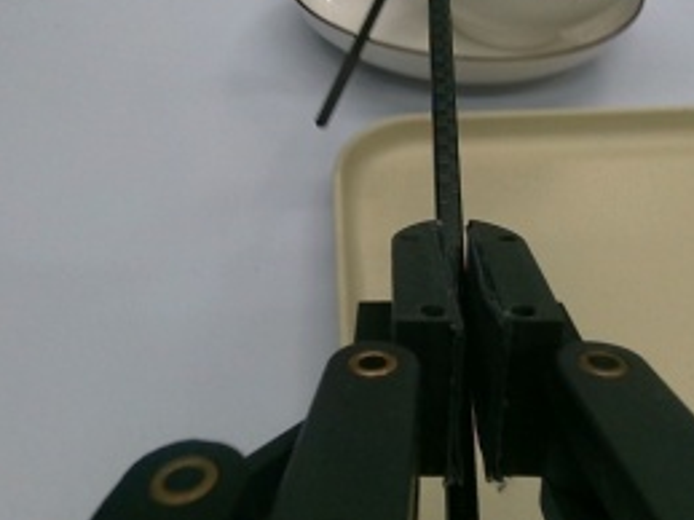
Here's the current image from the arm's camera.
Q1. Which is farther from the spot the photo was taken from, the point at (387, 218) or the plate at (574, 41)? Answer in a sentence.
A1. Of the point at (387, 218) and the plate at (574, 41), the more remote from the camera is the plate at (574, 41).

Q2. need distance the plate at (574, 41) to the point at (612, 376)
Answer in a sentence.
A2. Going straight from the plate at (574, 41) to the point at (612, 376) covers 23.2 cm.

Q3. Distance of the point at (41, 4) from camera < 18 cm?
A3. No

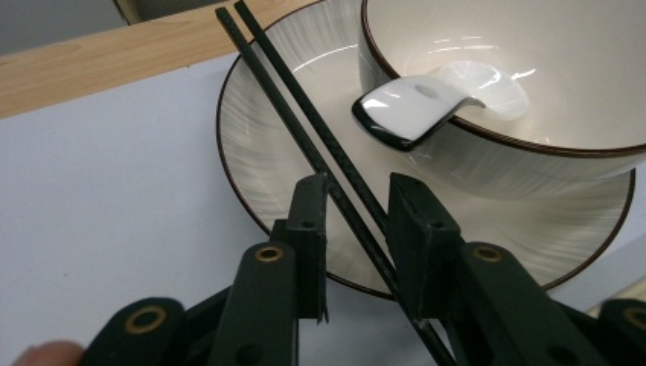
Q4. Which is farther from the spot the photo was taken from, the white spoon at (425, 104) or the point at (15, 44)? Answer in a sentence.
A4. Of the white spoon at (425, 104) and the point at (15, 44), the more remote from the camera is the point at (15, 44).

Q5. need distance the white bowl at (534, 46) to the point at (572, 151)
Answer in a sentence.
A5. Going straight from the white bowl at (534, 46) to the point at (572, 151) covers 8.9 cm.

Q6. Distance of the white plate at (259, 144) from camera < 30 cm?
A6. Yes

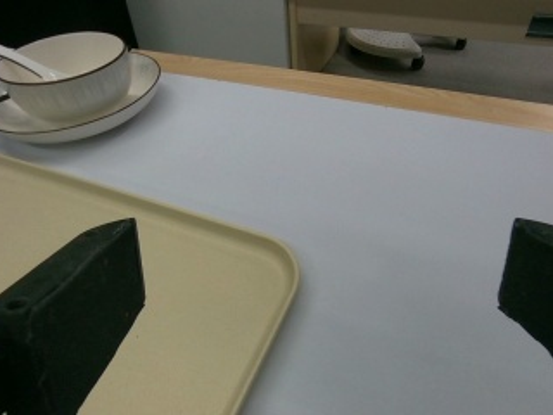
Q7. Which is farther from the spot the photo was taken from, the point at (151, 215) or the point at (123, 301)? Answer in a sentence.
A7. Of the point at (151, 215) and the point at (123, 301), the more remote from the camera is the point at (151, 215).

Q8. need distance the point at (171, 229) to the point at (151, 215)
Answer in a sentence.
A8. Going straight from the point at (171, 229) to the point at (151, 215) covers 2.2 cm.

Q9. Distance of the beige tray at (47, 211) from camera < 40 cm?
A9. Yes

